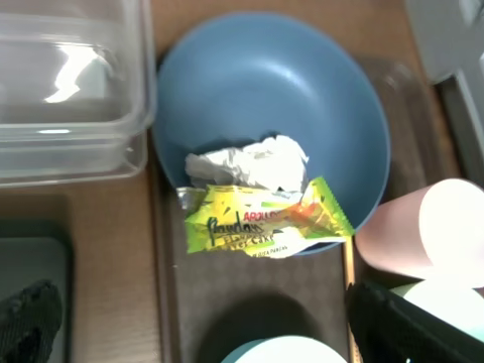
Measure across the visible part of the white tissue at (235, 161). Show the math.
True size ~ 10.4 cm
Endpoints: (186, 159), (304, 164)
Size in the image = sqrt((304 - 186)**2 + (164 - 159)**2) = 118 px
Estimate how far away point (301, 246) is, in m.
0.23
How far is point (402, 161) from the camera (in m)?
0.34
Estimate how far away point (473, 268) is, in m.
0.23
